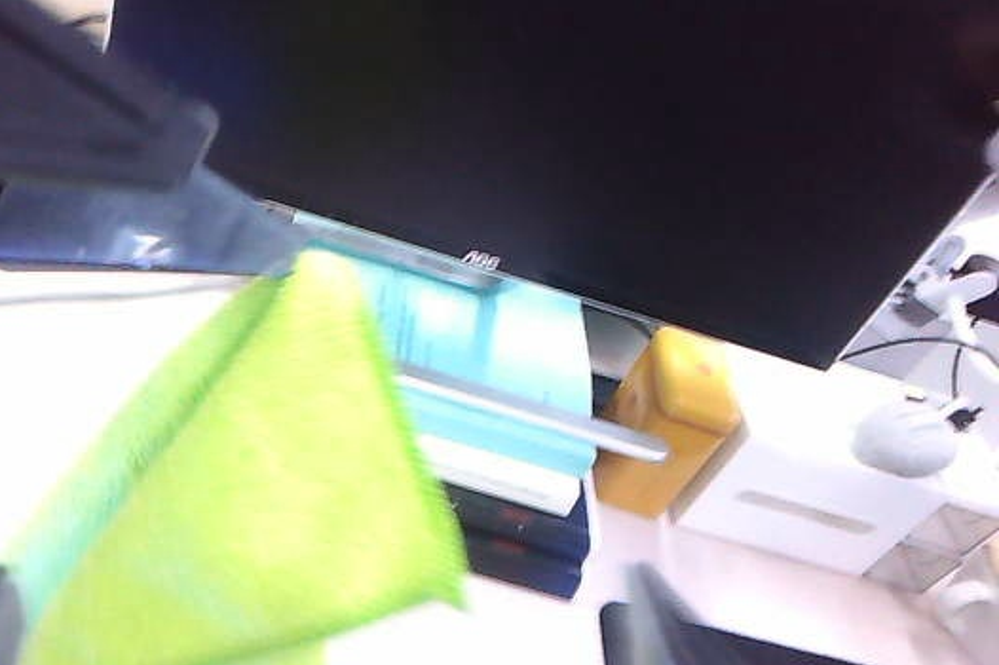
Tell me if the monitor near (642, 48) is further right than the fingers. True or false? true
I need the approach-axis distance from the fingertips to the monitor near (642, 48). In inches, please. 16.4 in
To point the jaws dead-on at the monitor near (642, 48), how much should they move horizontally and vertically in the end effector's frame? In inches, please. right by 5.4 in, then down by 3.3 in
